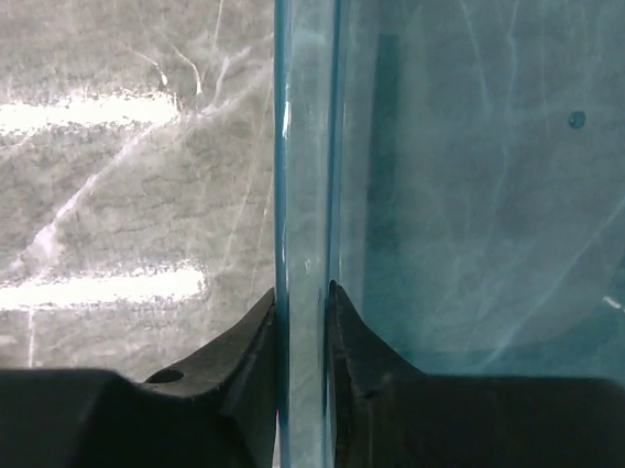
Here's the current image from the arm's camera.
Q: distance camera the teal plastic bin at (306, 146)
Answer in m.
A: Around 0.184 m.
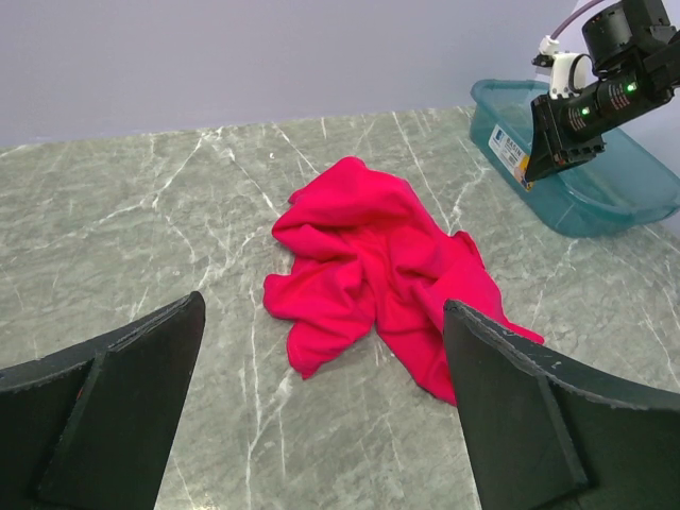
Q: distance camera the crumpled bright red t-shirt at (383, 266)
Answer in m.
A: Around 0.465 m.
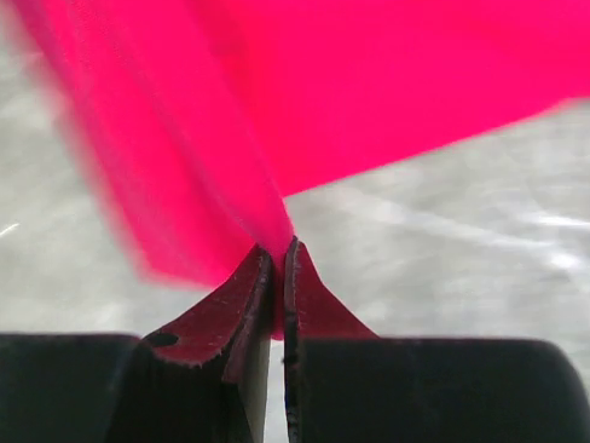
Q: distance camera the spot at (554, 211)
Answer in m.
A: Around 0.309 m.
